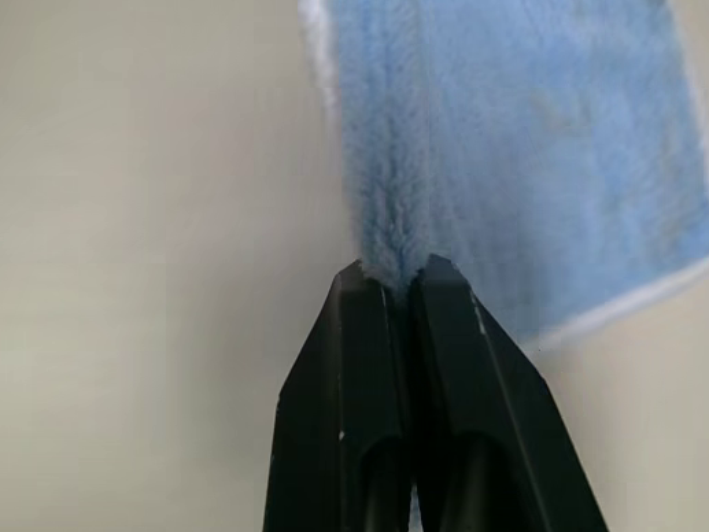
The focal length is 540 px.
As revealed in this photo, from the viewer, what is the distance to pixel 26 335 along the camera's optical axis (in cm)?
11.7

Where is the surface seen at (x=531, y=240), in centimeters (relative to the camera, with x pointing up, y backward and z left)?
(0.6, -13.2, -4.3)

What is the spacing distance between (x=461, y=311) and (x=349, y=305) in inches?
0.59

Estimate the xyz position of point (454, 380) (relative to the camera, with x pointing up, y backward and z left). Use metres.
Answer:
(-0.013, -0.064, -0.012)

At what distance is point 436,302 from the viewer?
73mm

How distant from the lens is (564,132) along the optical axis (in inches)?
5.61

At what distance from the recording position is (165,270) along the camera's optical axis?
125 millimetres

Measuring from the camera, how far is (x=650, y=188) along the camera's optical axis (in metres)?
0.160

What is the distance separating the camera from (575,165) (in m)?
0.144

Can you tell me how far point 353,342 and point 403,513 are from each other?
2.1 cm

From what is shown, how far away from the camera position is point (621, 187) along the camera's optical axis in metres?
0.153

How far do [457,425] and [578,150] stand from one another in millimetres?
109

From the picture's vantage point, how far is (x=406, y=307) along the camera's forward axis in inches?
3.12

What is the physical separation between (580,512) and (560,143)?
0.348ft

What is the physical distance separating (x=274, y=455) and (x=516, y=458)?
0.085ft

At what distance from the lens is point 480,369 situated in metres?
0.065

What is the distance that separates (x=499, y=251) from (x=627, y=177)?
0.058 metres

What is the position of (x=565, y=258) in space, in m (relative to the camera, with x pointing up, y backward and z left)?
(0.002, -0.138, -0.053)
